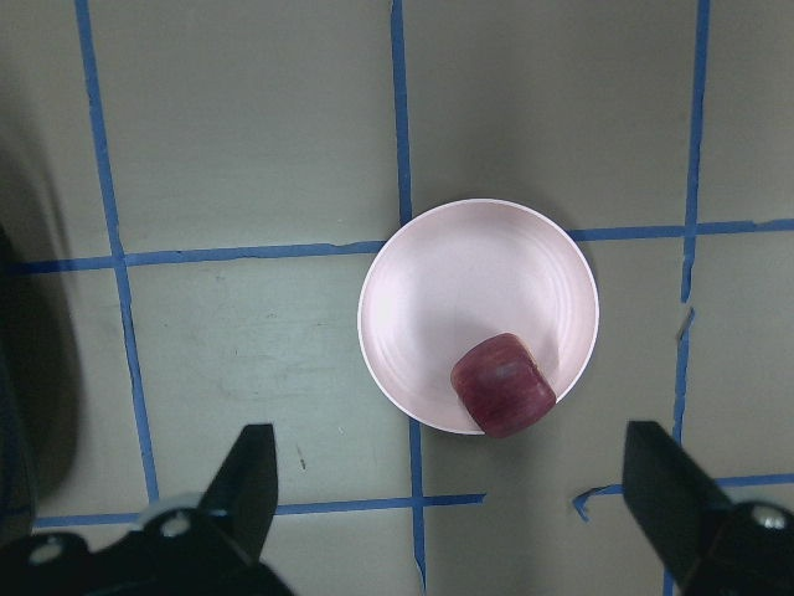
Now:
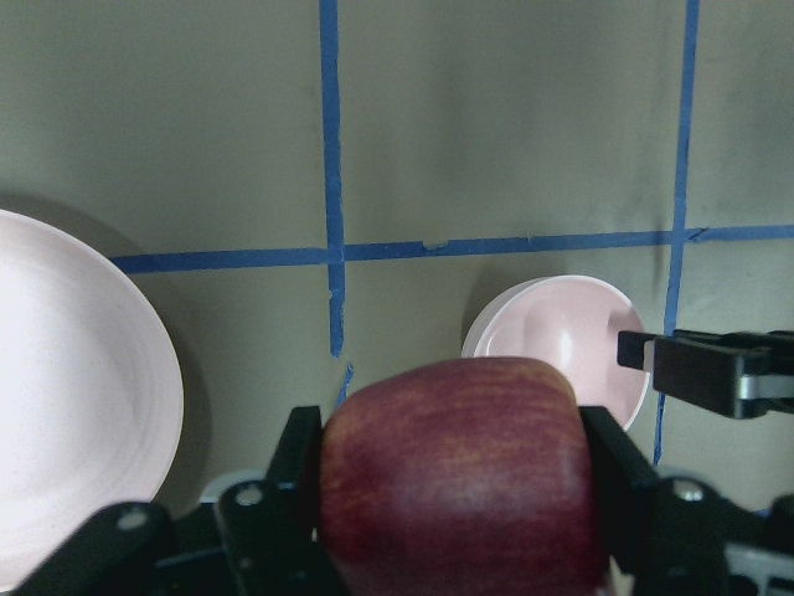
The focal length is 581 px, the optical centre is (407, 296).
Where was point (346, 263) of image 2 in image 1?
[697, 236]
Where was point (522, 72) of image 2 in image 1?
out of view
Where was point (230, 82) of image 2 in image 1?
[632, 115]
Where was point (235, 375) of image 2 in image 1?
[616, 311]
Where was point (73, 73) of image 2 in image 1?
[540, 117]
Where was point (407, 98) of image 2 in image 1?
[751, 118]
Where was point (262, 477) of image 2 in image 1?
on the gripper
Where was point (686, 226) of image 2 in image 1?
out of view
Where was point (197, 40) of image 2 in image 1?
[614, 90]
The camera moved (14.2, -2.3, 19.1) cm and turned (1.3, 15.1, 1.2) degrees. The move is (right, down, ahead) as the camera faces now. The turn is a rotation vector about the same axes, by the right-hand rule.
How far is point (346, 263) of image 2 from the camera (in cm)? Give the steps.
Match in image 1: (697, 236)
Lens distortion: small
With the camera's turn undone = (697, 236) rotated by (-1.3, -15.1, -1.2) degrees = (523, 250)
Shift in x = 523 - 346 = 177 px
Pixels from centre = 523 - 407 = 116 px
Depth = (focal length * move right - pixels from centre * move ahead) / shift = (581 * 14.2 - 116 * 19.1) / 177 = (8250.2 - 2215.6) / 177 = 6034.6 / 177 = 34.1 cm
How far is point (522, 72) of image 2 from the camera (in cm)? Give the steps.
Match in image 1: out of view, so can't triangulate
Depth: about 35.1 cm
